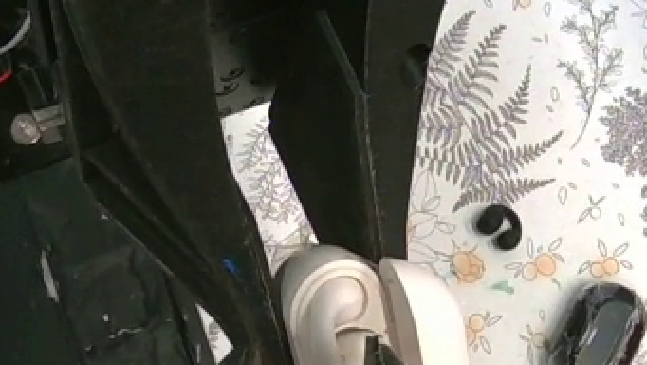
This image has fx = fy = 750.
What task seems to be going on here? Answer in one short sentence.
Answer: The gripper seems to be handling an open white case, perhaps to put earbuds away.
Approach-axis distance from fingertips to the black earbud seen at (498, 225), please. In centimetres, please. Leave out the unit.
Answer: 20.6
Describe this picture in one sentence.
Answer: Black gripper fingers reach toward an open white case on a surface printed with ferns and flowers, with a small curved black item and a glossy black object to the right.
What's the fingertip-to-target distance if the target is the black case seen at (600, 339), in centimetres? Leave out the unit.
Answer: 29.0
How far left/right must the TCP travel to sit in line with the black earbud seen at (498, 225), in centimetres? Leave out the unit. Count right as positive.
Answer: +10.2
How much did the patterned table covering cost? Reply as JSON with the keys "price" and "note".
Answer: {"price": null, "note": "The photo doesn't show what the covering cost."}
